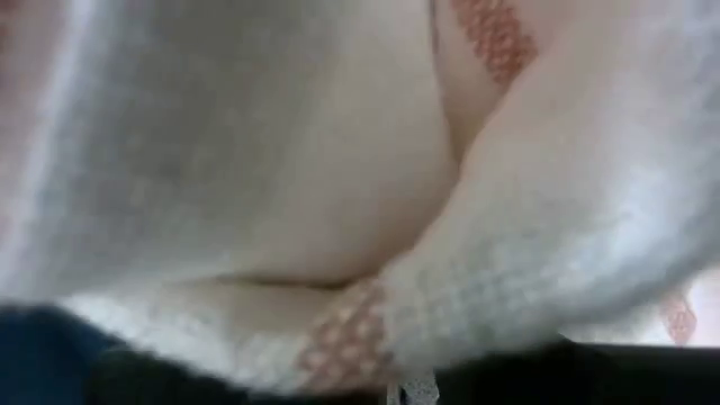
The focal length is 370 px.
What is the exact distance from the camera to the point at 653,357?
3.4 centimetres

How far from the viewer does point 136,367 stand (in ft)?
0.118

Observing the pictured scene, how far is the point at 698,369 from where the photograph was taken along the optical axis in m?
0.034

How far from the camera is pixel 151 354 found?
0.036 metres
